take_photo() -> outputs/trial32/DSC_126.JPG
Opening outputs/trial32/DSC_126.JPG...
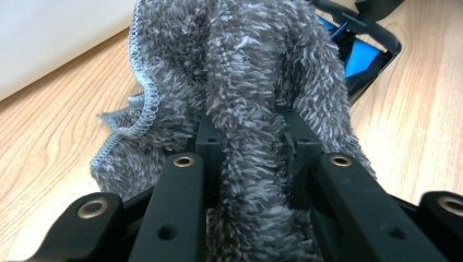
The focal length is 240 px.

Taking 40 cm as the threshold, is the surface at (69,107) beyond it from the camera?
no
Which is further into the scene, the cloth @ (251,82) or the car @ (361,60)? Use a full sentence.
In this photo, of the cloth @ (251,82) and the car @ (361,60), the more distant one is the car.
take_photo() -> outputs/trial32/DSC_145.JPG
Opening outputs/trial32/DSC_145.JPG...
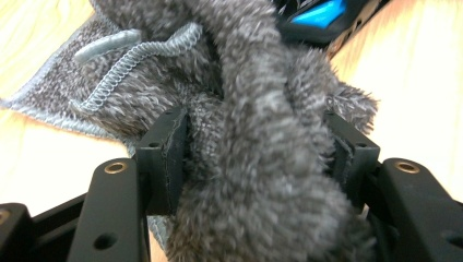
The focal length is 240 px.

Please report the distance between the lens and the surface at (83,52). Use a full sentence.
Relative to the camera, the surface at (83,52) sits at a depth of 11.5 cm.
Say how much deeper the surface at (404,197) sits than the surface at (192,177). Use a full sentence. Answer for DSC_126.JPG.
The extra depth of the surface at (404,197) over the surface at (192,177) is 5.9 cm.
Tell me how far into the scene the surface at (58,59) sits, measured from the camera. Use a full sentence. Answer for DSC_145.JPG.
The range from the camera to the surface at (58,59) is 11.5 cm.
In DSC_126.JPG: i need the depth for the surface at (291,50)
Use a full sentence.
The distance between the lens and the surface at (291,50) is 9.5 cm.
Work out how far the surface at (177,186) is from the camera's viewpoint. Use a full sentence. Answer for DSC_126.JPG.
The z-distance from the camera to the surface at (177,186) is 6.4 cm.
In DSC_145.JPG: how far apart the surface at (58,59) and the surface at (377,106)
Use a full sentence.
The segment joining the surface at (58,59) and the surface at (377,106) has a length of 15.9 cm.
